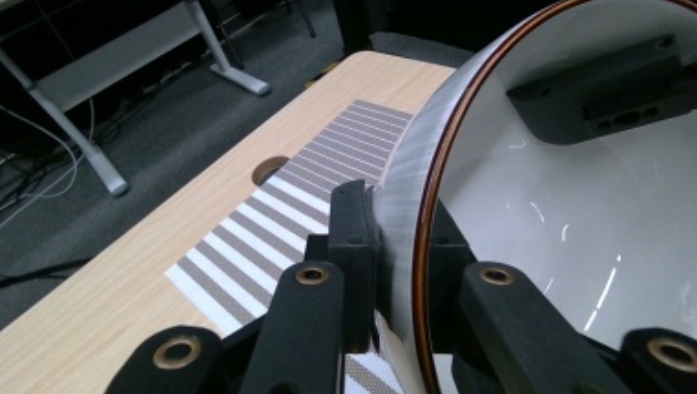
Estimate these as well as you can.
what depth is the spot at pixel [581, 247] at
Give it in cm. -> 14.0 centimetres
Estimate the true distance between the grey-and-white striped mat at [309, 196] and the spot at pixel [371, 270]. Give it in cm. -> 33.5 centimetres
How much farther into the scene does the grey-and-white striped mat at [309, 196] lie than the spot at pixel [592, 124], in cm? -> 31.4 centimetres
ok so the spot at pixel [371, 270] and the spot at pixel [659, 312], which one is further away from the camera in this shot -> the spot at pixel [659, 312]
